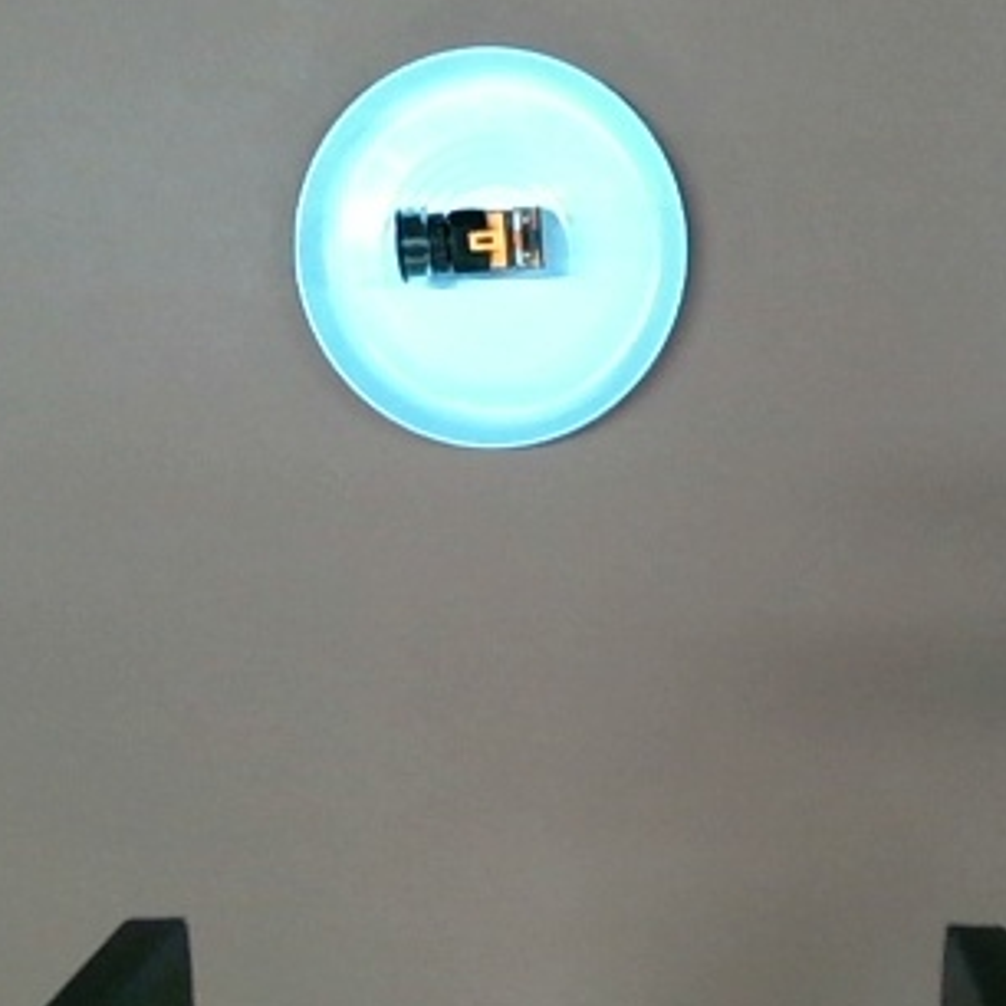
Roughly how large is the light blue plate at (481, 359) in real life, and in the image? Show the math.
Actual size ≈ 18.3 cm
Opposite edges: (491, 50), (491, 445)
Size in the image = 445 − 50 = 395 px
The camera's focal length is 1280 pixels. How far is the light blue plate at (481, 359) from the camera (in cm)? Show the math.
Depth = focal length × actual size / size in the image = 1280 × 18.3 / 395 = 59.3 cm
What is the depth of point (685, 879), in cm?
66.2
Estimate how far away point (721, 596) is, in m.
0.64
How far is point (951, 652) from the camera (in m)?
0.64
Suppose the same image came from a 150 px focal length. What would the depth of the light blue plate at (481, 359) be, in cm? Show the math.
Depth = focal length × actual size / size in the image = 150 × 18.3 / 395 = 6.9 cm
